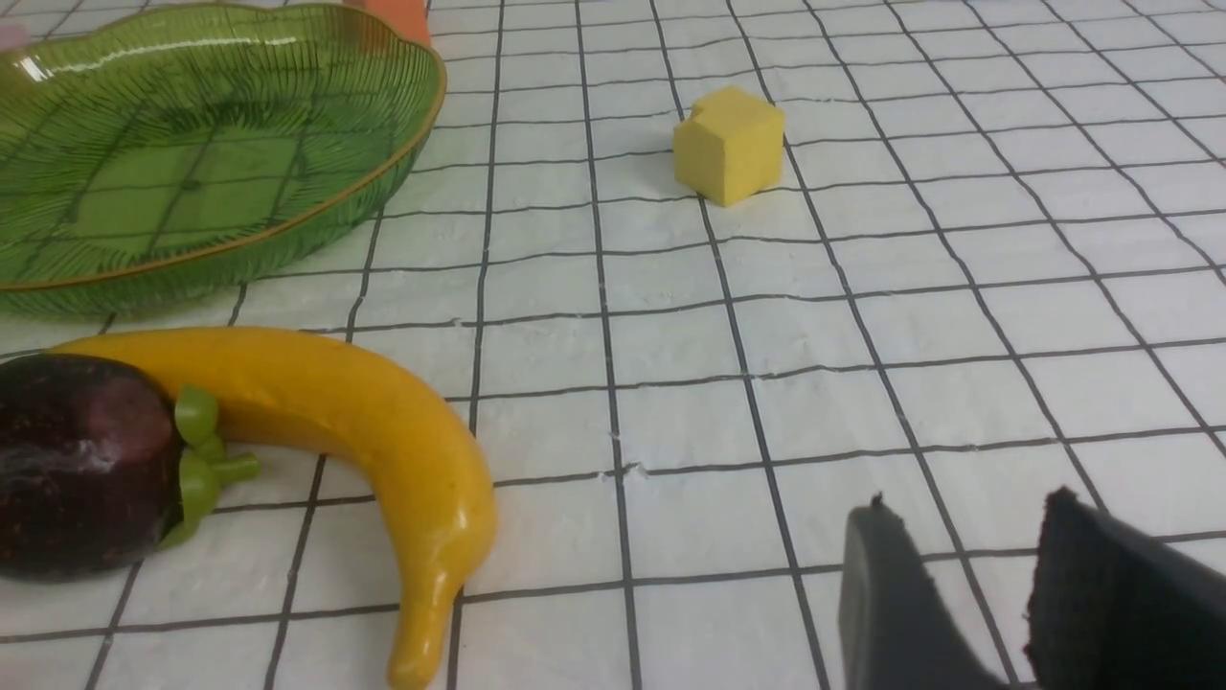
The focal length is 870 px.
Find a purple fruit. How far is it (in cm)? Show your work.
Location: (91, 444)
Edge pixels: (92, 357), (92, 573)
Size in the image = 573 - 357 = 216 px
Physical size ≈ 5.9 cm
Distance = focal length * physical size / size in the image = 870 * 5.9 / 216 = 23.8 cm
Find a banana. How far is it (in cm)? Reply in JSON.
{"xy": [317, 396], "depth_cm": 26.2}
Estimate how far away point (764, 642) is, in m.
0.234
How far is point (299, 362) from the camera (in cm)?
27.1
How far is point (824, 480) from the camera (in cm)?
27.3
